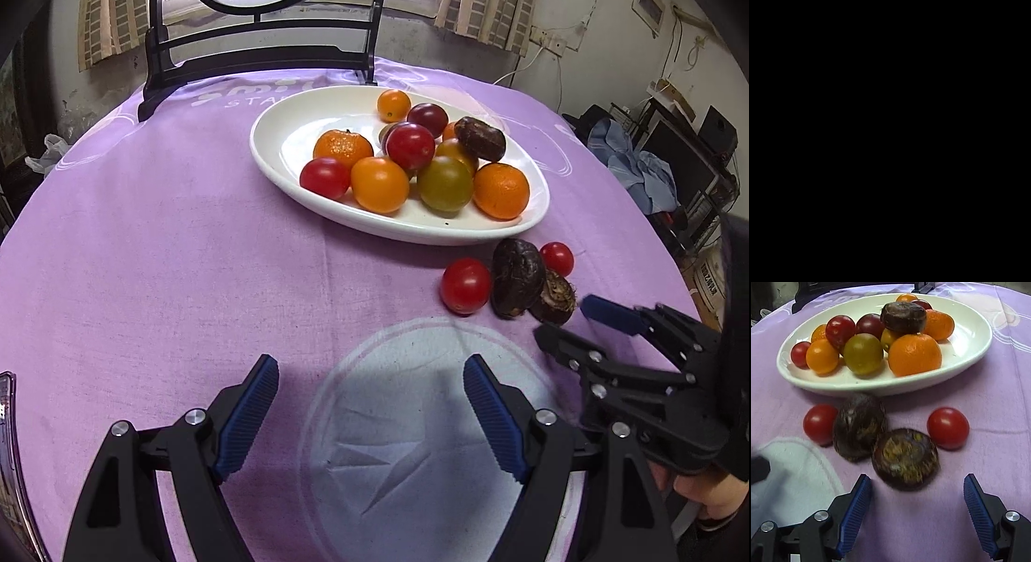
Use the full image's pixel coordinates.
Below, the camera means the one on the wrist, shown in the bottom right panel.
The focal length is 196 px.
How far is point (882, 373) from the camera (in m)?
0.18
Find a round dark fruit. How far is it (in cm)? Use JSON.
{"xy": [905, 458], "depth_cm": 11.5}
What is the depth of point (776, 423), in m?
0.16
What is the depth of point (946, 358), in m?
0.20
